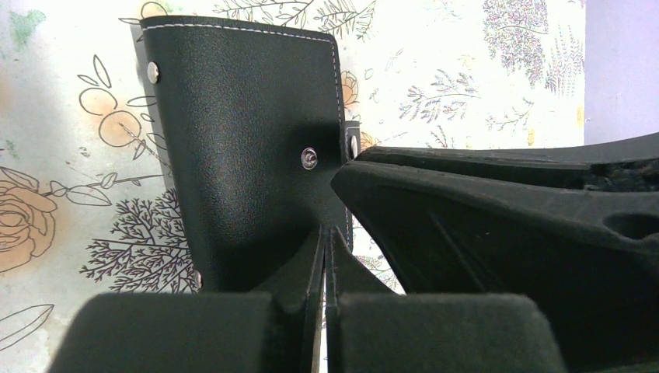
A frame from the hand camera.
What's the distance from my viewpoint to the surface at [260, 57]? 120 mm
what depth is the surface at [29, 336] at 98 mm
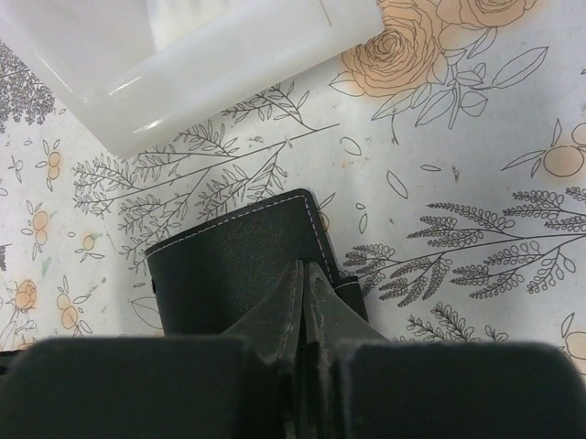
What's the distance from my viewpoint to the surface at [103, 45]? 168 mm
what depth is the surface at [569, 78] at 129 mm
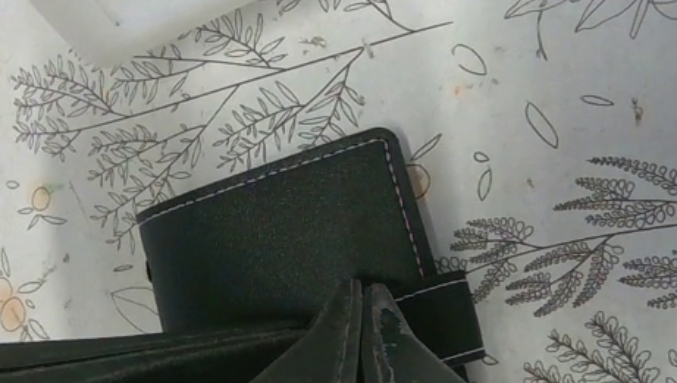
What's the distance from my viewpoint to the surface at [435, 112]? 162 mm
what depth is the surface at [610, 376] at 141 mm
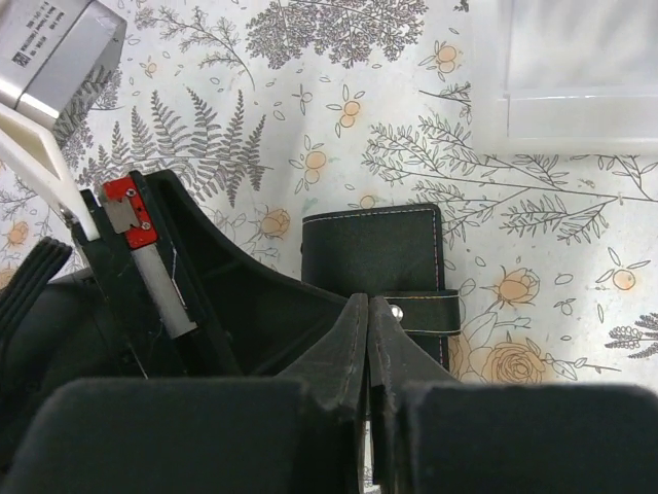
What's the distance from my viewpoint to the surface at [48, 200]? 134 mm
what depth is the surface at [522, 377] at 199 mm
